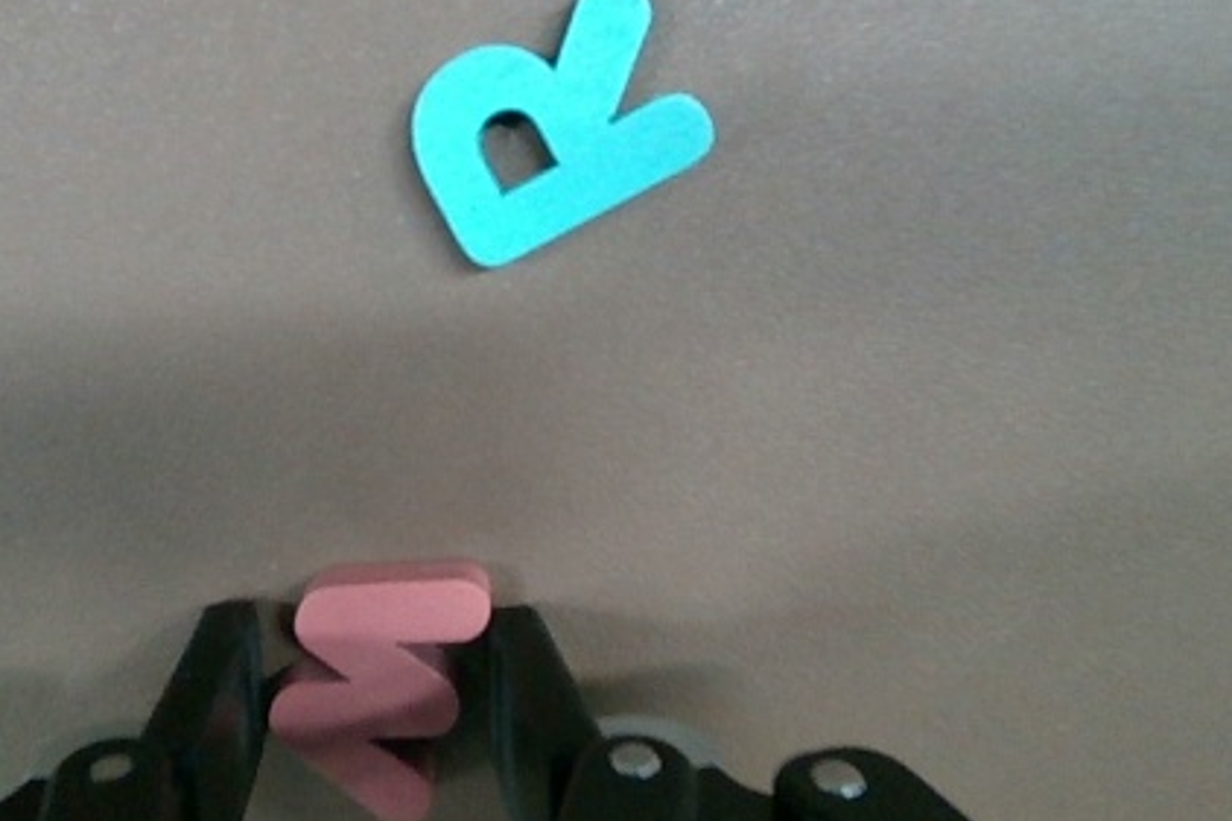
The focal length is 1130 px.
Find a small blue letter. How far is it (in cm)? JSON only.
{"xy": [614, 156], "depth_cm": 13.8}
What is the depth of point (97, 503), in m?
0.156
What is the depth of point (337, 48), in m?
0.146
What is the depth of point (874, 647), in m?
0.153
